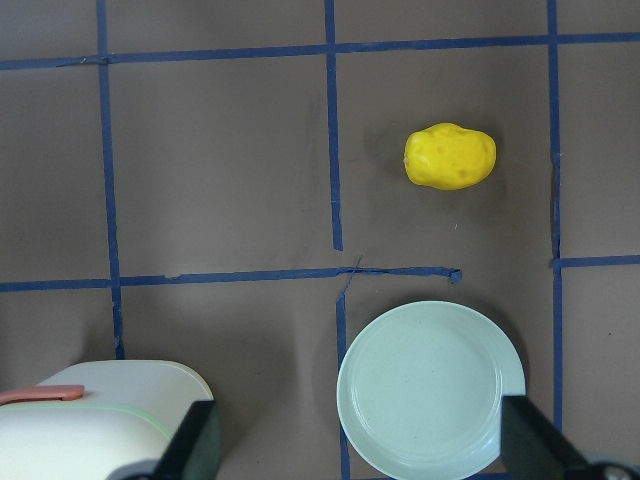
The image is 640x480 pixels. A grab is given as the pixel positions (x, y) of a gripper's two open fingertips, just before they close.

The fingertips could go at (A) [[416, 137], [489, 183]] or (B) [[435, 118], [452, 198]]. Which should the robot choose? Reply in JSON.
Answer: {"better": "B", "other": "slips"}

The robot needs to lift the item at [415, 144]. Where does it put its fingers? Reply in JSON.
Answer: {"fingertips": [[435, 199], [457, 116]]}

